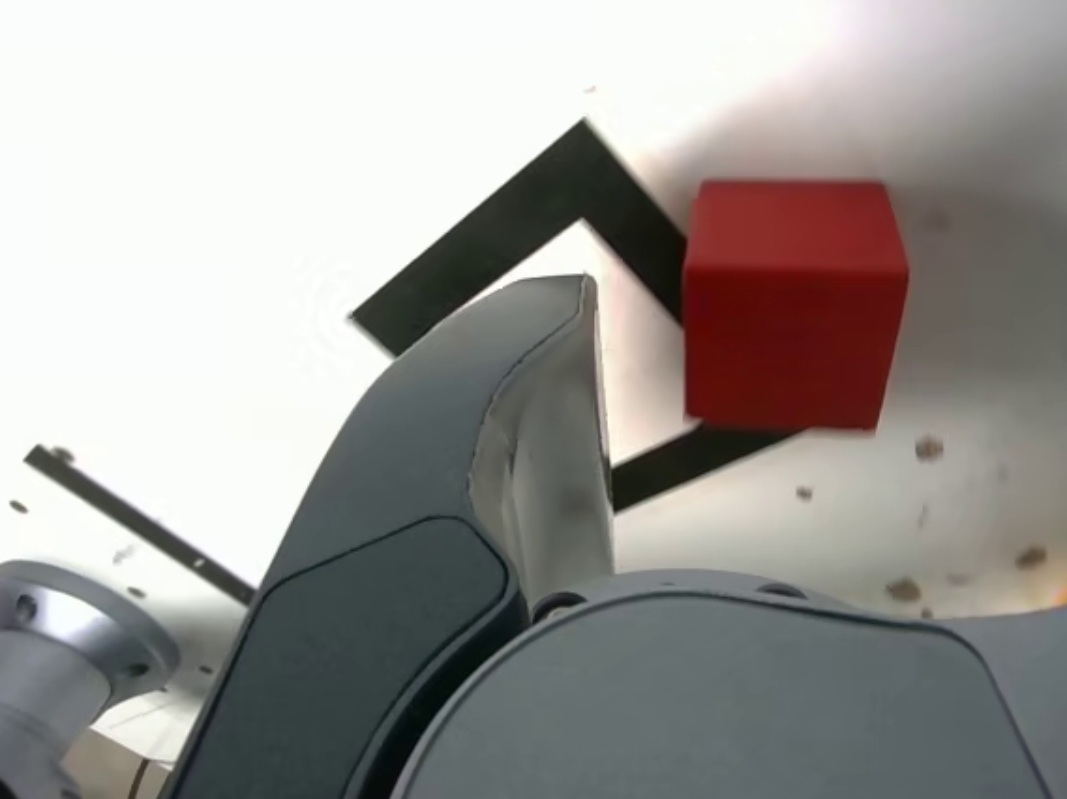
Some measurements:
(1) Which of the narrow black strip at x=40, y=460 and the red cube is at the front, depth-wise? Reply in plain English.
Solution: Between the narrow black strip at x=40, y=460 and the red cube, the one that comes first in depth is the red cube.
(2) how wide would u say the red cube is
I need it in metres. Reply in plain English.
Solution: The real-world width of the red cube is close to 0.040 m.
